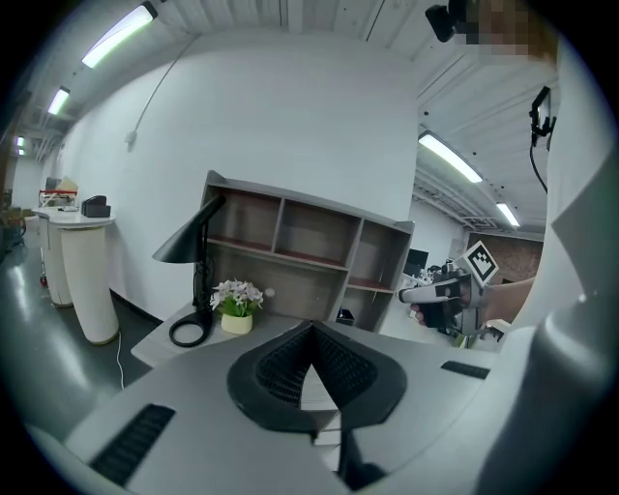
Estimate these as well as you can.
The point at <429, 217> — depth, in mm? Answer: 3254 mm
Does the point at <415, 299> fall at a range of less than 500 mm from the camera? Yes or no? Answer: yes
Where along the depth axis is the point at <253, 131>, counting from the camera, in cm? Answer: 60.1 cm
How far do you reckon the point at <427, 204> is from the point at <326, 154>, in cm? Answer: 403.7 cm
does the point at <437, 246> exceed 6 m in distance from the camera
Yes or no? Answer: no
